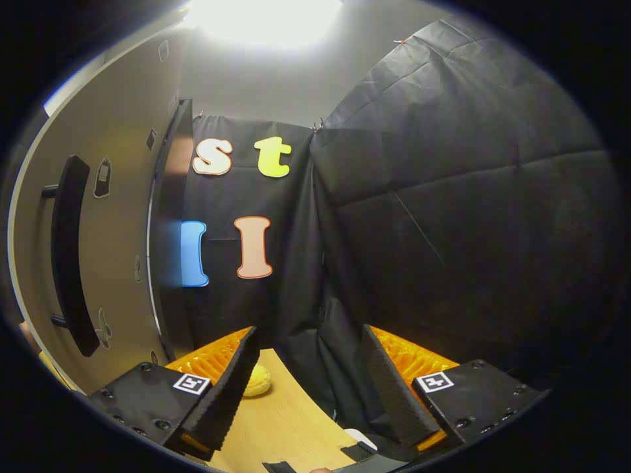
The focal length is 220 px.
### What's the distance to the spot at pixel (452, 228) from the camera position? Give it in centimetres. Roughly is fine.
36 cm

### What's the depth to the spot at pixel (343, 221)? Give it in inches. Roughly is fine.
31 in

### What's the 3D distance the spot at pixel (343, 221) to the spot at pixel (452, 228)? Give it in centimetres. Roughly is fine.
45 cm

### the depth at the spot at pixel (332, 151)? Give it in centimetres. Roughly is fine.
86 cm

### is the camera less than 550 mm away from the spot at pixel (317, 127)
nope

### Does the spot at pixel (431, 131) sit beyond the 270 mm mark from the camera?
yep

